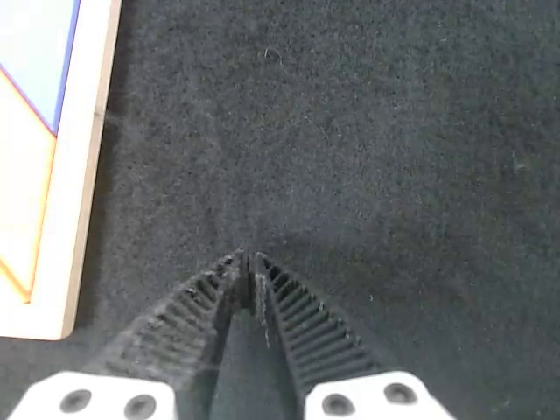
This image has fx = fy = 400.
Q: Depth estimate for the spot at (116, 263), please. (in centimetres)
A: The spot at (116, 263) sits about 14.6 cm away.
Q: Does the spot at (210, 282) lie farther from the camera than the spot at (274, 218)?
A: no
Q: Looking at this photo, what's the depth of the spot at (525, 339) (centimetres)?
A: 15.1 cm from the camera.
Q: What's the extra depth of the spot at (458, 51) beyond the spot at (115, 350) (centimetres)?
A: 7.0 cm more distance.
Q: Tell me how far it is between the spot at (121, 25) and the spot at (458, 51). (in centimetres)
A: Somewhere around 13.1 cm.
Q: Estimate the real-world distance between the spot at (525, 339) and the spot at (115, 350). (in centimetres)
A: Straight line: 14.6 cm.
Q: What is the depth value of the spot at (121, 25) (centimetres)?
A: The spot at (121, 25) sits about 15.1 cm away.
